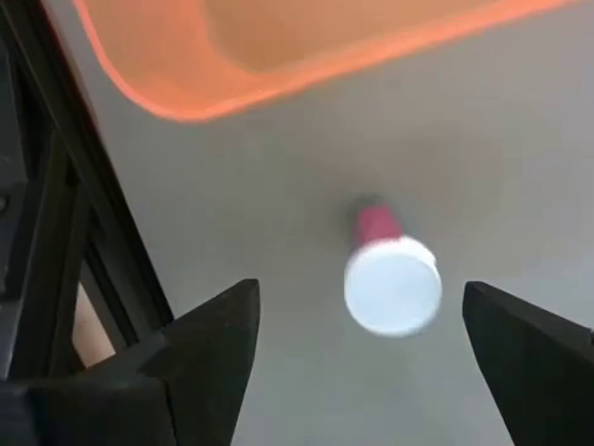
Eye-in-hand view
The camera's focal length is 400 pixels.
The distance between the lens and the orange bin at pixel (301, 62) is 5.9 inches.
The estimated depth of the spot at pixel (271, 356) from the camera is 8.0 inches.
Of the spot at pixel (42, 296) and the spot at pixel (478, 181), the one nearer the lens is the spot at pixel (42, 296).
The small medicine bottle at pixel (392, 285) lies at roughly 4.3 inches from the camera.
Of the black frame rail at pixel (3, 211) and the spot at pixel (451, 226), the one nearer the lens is the black frame rail at pixel (3, 211).
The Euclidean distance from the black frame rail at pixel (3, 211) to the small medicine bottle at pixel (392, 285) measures 4.7 inches.
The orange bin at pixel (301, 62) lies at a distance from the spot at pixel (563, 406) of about 5.2 inches.
